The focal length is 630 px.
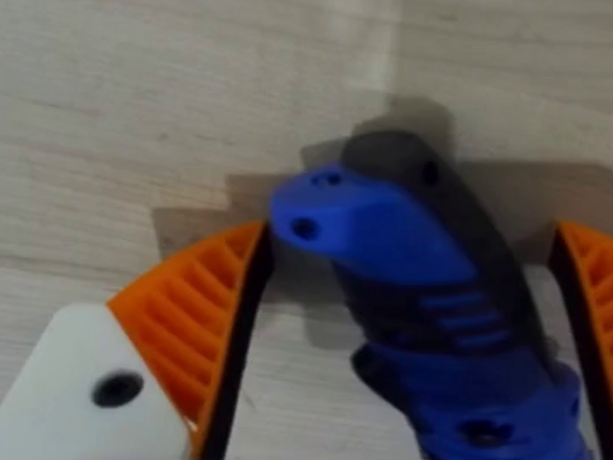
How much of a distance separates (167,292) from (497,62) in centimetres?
11.0

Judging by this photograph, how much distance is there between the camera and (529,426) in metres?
0.191

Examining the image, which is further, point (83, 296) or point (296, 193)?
point (83, 296)

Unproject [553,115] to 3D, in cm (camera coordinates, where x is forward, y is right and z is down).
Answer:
(17.2, 7.1, -3.3)

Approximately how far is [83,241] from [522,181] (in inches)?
5.49

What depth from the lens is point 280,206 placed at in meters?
0.180

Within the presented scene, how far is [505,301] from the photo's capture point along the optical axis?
18.3cm

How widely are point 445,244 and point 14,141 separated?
0.129m

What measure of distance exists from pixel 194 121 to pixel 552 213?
11.1cm

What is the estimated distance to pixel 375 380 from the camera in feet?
0.657

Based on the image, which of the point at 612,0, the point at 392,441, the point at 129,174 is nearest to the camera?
the point at 612,0

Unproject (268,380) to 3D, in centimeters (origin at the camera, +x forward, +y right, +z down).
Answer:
(23.4, -1.3, 5.5)

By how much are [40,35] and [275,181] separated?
7.3 centimetres

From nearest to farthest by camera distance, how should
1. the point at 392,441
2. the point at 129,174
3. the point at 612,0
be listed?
the point at 612,0, the point at 129,174, the point at 392,441

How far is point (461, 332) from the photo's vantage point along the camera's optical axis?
0.181 meters

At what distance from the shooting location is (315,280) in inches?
8.25

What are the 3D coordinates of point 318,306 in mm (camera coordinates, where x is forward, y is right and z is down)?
(215, 4, 26)

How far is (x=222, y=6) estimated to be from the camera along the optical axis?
169 mm

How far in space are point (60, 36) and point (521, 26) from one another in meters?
0.123

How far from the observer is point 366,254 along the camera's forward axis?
0.177m

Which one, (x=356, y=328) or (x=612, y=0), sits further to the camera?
(x=356, y=328)

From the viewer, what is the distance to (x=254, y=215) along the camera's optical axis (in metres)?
0.200

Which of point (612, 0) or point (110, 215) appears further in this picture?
point (110, 215)
